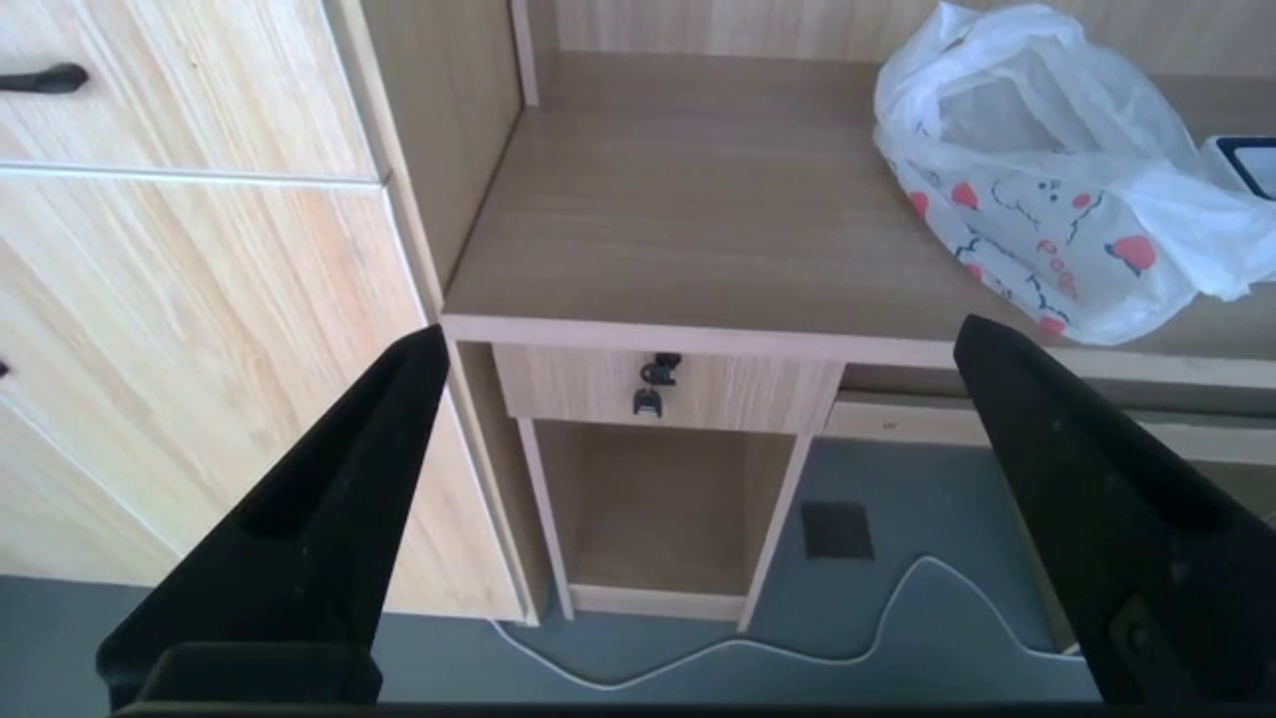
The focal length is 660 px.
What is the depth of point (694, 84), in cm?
73.0
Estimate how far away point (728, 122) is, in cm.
68.4
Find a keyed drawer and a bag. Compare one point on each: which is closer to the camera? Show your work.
Keyed drawer: pixel (573, 385), depth ≈ 56.9 cm
Bag: pixel (1025, 216), depth ≈ 49.1 cm
Depths: 49.1 < 56.9
Closer to the camera: bag
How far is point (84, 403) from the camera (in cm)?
62.4
